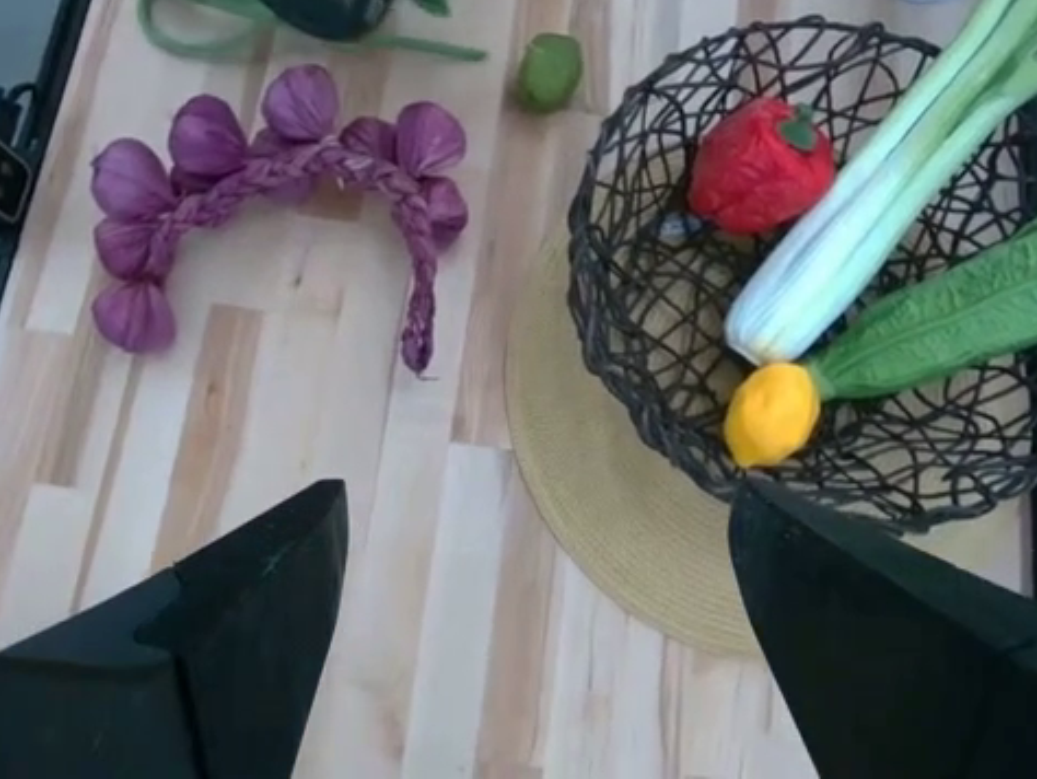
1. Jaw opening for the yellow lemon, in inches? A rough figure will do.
2 in
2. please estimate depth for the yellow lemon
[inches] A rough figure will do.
17 in
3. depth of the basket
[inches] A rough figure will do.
18 in
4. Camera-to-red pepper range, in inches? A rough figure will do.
17 in
